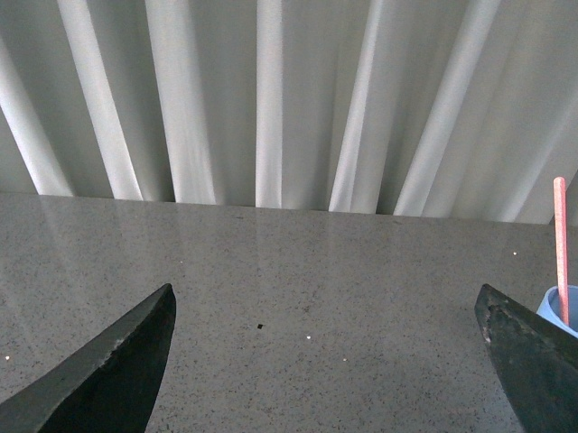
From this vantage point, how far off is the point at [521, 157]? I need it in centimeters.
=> About 60.7 centimetres.
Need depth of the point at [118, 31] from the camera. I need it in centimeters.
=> Its depth is about 53.0 centimetres.
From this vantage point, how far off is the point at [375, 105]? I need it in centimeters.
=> It's 54.1 centimetres away.
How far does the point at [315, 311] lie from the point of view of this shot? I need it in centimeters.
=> Approximately 45.3 centimetres.
